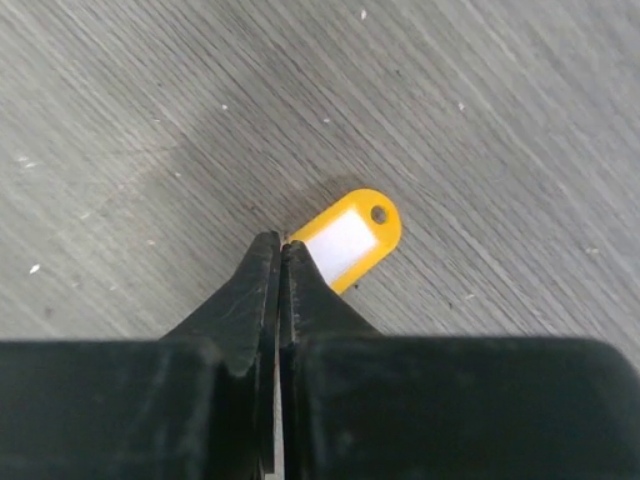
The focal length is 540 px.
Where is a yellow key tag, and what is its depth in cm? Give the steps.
Position in the image: (350, 235)
Edge pixels: (330, 208), (376, 263)
Size in the image = √((376 - 330)² + (263 - 208)²) = 72 px
Actual size ≈ 2.3 cm
Depth = focal length × actual size / size in the image = 540 × 2.3 / 72 = 17.2 cm
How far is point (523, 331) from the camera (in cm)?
19.4
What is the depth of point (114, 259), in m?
0.172
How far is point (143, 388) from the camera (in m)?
0.033
